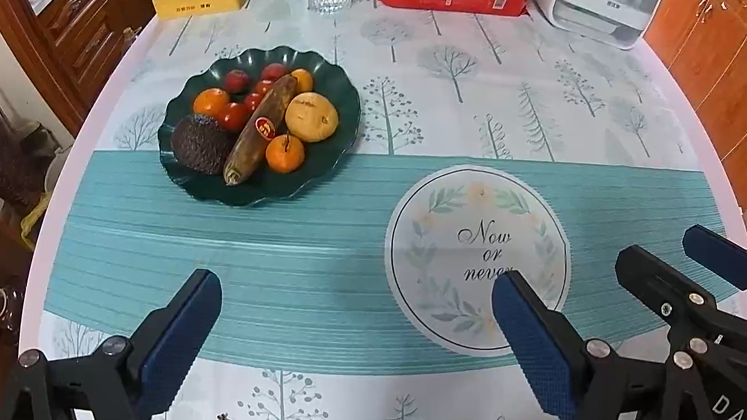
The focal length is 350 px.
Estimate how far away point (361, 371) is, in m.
0.26
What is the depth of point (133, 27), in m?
1.38
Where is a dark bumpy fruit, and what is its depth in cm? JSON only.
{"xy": [200, 143], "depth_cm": 32.2}
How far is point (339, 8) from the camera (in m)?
0.54
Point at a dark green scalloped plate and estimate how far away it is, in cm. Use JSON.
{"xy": [338, 90], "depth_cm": 41.0}
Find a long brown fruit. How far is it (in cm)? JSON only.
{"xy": [260, 130], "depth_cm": 35.0}
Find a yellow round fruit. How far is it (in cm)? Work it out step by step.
Location: (311, 118)
Edges: (289, 103), (334, 133)
Size in the image = sqrt((334 - 289)^2 + (133 - 103)^2) = 54 px
Actual size: about 5.7 cm
Distance from the camera = focal length * actual size / size in the image = 350 * 5.7 / 54 = 36.9 cm
